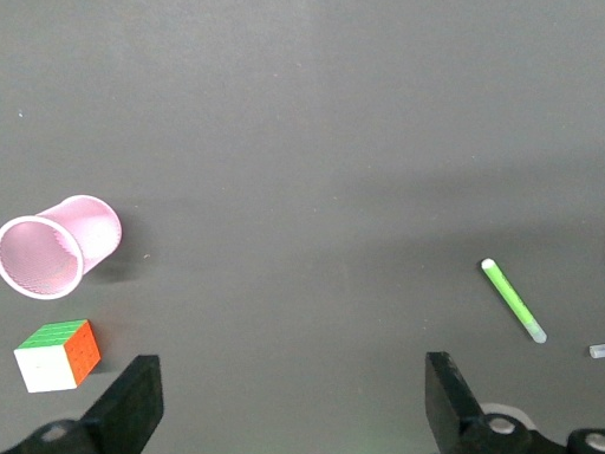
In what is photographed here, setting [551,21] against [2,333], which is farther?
[2,333]

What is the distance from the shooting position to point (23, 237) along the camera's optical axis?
0.498 m

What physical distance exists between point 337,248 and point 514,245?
20.9 cm

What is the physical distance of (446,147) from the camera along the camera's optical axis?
498 millimetres

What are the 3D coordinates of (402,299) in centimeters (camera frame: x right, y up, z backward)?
(12.3, -8.9, -56.2)

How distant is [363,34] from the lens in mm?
468

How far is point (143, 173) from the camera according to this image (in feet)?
1.755

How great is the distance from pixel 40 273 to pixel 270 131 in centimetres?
29.1

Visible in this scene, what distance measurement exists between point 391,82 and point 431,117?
5.9cm

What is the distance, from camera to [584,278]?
53.5cm

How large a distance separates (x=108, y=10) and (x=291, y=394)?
50.8 cm

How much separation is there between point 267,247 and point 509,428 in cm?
46.0

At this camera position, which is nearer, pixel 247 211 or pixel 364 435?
pixel 247 211

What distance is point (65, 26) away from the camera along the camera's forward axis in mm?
489

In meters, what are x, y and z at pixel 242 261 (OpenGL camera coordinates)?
(-0.072, -0.042, -0.562)

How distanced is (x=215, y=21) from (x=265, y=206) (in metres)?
0.206

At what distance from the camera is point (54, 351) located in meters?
0.553

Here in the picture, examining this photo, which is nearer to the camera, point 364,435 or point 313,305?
point 313,305

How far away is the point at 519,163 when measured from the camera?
49.8 centimetres

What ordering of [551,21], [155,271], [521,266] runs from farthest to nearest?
[155,271] > [521,266] > [551,21]

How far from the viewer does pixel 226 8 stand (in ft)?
1.545

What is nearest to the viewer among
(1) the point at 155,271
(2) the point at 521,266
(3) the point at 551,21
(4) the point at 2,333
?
(3) the point at 551,21

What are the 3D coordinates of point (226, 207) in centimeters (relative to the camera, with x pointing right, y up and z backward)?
(-8.9, 2.3, -54.1)
